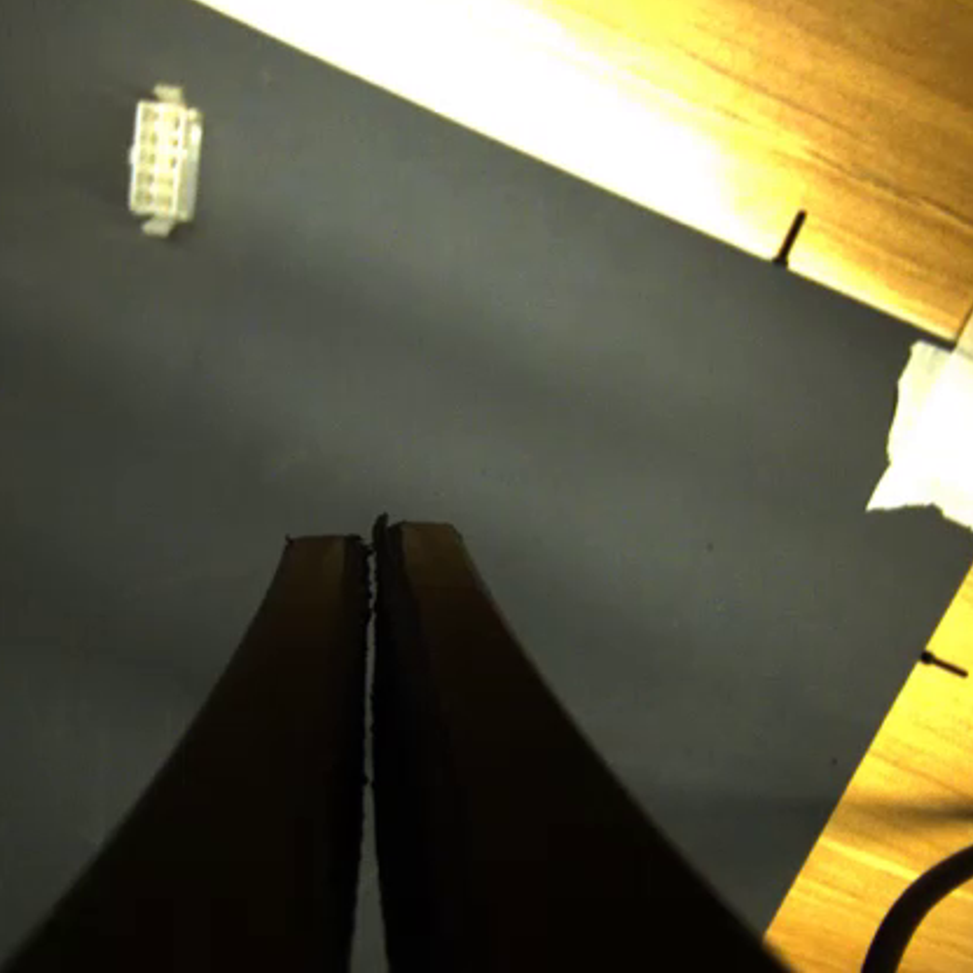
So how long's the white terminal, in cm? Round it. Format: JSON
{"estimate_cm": 3}

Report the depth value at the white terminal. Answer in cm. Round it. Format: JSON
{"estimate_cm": 27}

